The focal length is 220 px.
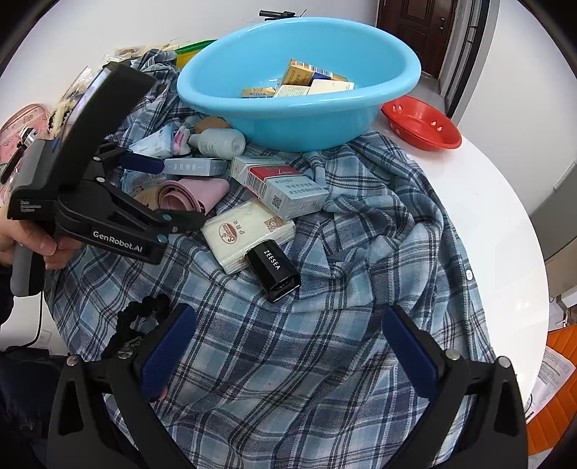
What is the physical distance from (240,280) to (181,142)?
0.20m

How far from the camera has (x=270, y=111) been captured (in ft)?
0.49

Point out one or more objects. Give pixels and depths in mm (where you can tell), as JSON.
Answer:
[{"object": "black scrunchie", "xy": [139, 318], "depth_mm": 176}, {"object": "red dish", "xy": [422, 124], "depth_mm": 317}, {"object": "white round table", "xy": [505, 216]}, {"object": "black ZEESEA case", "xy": [272, 271], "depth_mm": 166}]

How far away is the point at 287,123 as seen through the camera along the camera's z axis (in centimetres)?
19.3

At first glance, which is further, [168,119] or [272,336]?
[168,119]

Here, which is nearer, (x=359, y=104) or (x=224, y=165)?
(x=359, y=104)

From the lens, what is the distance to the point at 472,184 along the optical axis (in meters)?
0.26

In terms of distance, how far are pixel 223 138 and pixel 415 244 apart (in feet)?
0.75

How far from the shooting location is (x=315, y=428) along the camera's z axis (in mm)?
132

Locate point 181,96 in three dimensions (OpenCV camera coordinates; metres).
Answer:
(-0.113, -0.156, 0.180)

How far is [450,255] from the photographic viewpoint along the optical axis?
0.17 m

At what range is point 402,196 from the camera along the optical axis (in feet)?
0.67

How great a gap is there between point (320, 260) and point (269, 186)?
76 mm

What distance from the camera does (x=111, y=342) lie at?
13.6 cm

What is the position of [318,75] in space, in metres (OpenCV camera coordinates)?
(0.043, -0.225, 0.236)

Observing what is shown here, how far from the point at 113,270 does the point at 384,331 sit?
0.28m

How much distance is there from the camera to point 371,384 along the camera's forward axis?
0.439ft

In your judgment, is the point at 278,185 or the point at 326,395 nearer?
the point at 326,395
